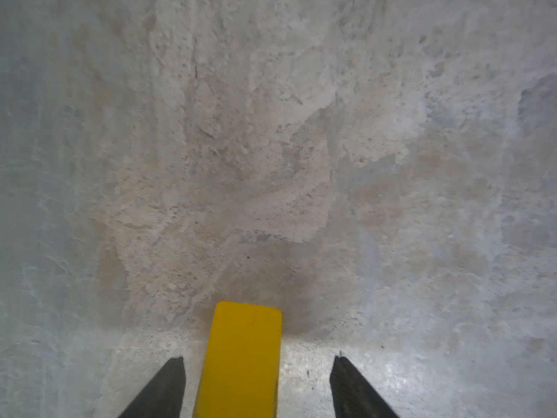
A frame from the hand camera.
Find the distance between point (124, 147) and the camera. (in millimeters) Format: JSON
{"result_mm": 105}
camera to the lone yellow block at (239, 366) distance pls
(in millimeters) Format: JSON
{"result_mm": 93}
Let me know whether point (365, 11) is farther from the camera than 170 millimeters. Format: JSON
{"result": false}
Camera-to-point (223, 412) range, in millimeters? Format: JSON
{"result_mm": 85}
How distant is the lone yellow block at (239, 366) from point (476, 34), in millimeters? Format: JSON
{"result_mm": 148}
What distance is there between point (520, 241) and point (223, 412), in millimeters? Format: JSON
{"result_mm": 133}
what is distance of point (351, 171) to the camera
(in millimeters) Format: JSON
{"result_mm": 108}
